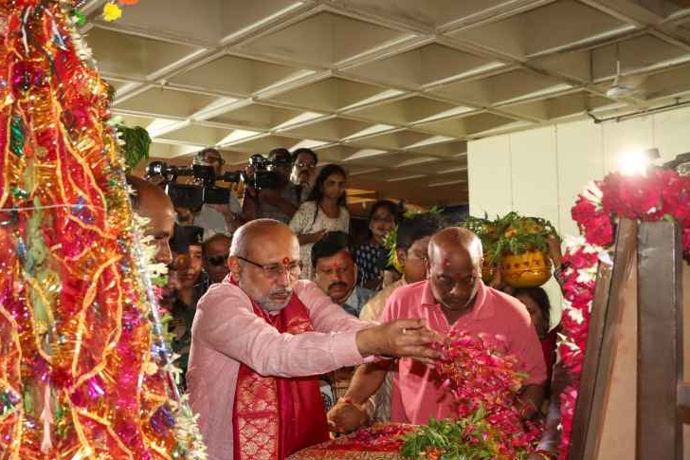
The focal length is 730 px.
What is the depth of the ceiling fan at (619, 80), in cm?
655.5
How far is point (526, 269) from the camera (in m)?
4.30
